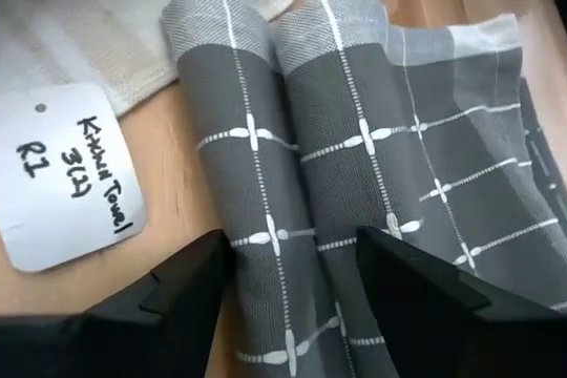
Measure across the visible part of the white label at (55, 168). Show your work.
Physical size ≈ 4.5 cm
Edge pixels: (30, 90), (84, 253)
Size in the image = √((84 − 30)² + (253 − 90)²) = 172 px
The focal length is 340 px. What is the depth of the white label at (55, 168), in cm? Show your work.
Distance from the camera = focal length × physical size ÷ size in the image = 340 × 4.5 ÷ 172 = 8.9 cm
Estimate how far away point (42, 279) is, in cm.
8.5
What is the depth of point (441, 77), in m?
0.168
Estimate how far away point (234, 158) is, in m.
0.097
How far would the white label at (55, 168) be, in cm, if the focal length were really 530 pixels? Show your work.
Distance from the camera = focal length × physical size ÷ size in the image = 530 × 4.5 ÷ 172 = 13.9 cm
